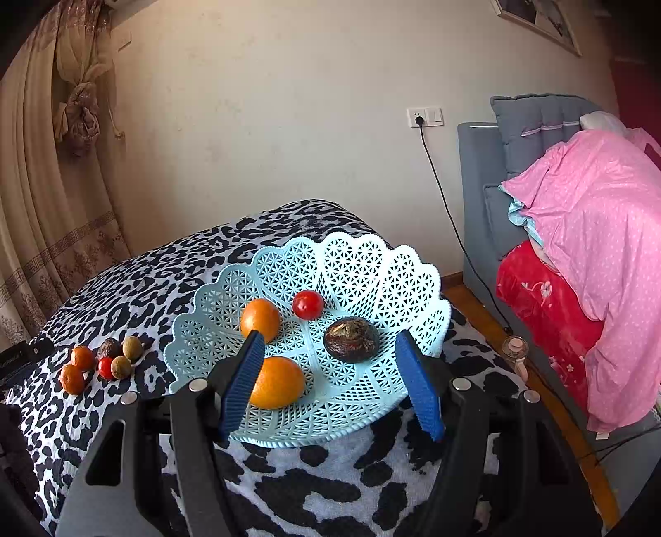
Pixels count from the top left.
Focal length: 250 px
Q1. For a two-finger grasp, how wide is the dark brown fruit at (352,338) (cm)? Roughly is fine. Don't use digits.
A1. Four centimetres.

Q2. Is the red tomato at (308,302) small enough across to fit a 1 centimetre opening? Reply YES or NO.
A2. NO.

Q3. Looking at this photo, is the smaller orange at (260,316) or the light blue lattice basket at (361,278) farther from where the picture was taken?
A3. The light blue lattice basket.

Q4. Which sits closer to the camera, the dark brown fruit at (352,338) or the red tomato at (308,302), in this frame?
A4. The dark brown fruit.

